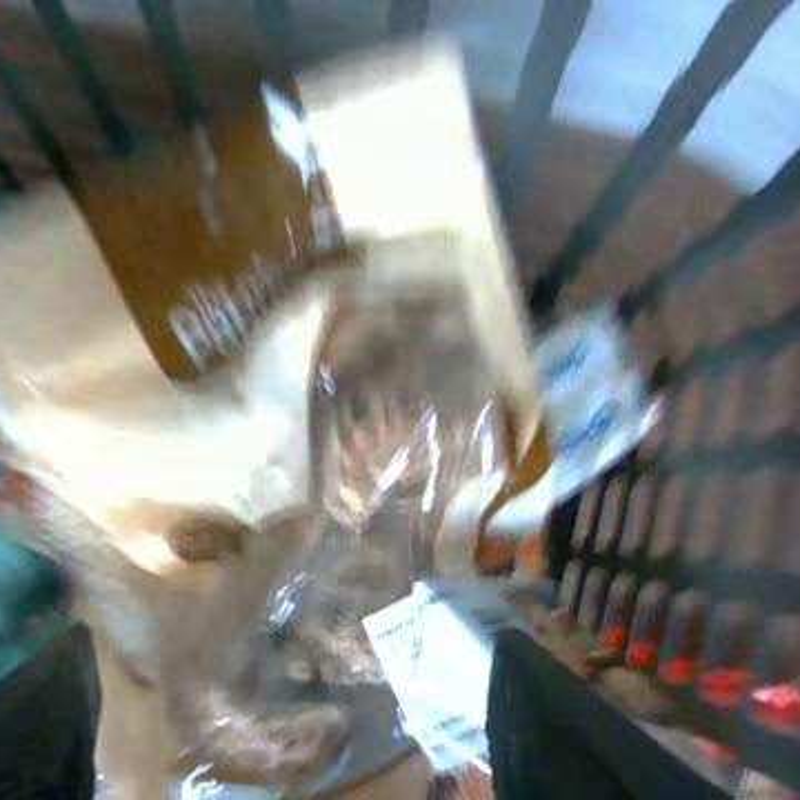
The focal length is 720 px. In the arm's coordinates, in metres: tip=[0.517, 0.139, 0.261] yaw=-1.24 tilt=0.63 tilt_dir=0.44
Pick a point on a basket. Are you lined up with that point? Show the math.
Basket: at (783, 552)
Spot straight below the gripper: (326, 601)
Gap right in the picture ≈ 0.110 m
Gap up in the picture ≈ 0.014 m
Picture right, in the arm's axes = (cos(yaw), sin(yaw)) = (cos(-1.24), sin(-1.24)) = (0.325, -0.946)
Picture up, in the arm's axes = (-sin(yaw), cos(yaw)) = (0.946, 0.325)
Move = gap right × picture right + gap up × picture up = 0.110 × (0.325, -0.946) + 0.014 × (0.946, 0.325) = (0.049, -0.100) m
Goal = tip + move = (0.517, 0.139) + (0.049, -0.100) = (0.566, 0.039) m
Distance to move = √(0.049² + (-0.100)²) = 0.111 m
Lined up (within 0.02 m)? 0.111 ≥ 0.02, so no
